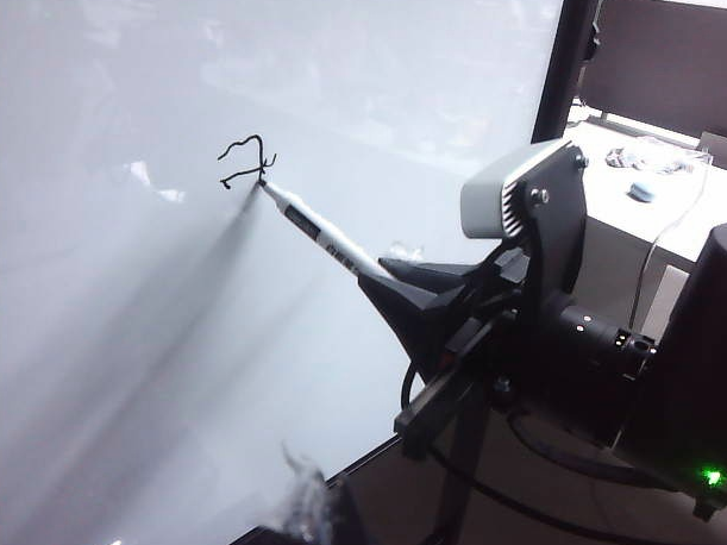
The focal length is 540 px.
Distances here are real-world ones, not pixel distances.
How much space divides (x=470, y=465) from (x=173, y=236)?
641 millimetres

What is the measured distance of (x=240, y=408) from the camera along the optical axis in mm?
431

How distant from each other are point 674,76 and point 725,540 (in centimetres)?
121.1

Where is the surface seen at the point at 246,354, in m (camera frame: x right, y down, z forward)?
(-0.088, 0.062, 0.410)

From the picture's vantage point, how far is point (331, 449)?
0.543 metres

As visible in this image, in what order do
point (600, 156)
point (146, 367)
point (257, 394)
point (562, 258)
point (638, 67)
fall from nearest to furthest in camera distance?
point (562, 258), point (146, 367), point (257, 394), point (600, 156), point (638, 67)

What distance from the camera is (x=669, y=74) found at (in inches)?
58.07

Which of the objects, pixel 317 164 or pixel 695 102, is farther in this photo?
pixel 695 102

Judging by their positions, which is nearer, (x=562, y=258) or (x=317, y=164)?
(x=562, y=258)

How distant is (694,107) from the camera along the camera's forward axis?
144.4 cm

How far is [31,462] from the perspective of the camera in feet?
1.081

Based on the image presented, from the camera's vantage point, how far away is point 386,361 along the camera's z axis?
54.4cm

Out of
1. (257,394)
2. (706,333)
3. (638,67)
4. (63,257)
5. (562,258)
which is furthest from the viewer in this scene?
(638,67)

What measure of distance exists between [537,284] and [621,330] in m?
0.052

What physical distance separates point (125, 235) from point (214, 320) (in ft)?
0.302

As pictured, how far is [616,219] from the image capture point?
40.54 inches

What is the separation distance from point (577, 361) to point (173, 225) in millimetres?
236

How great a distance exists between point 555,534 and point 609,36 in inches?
54.35

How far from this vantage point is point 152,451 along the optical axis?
1.279 ft

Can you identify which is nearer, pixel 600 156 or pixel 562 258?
pixel 562 258

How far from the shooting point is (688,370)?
206 millimetres

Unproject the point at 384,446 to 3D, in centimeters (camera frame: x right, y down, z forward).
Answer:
(2.5, 19.9, 61.4)

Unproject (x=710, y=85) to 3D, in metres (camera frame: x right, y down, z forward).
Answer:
(0.909, -0.491, 1.398)
